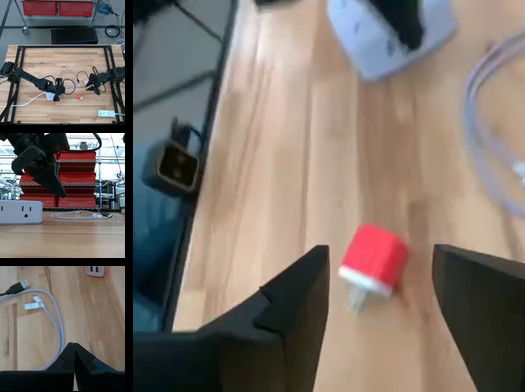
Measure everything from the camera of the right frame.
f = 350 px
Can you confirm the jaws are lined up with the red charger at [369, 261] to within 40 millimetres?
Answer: No
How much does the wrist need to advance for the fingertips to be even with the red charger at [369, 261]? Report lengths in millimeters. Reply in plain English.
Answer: Looks like 95 millimetres.
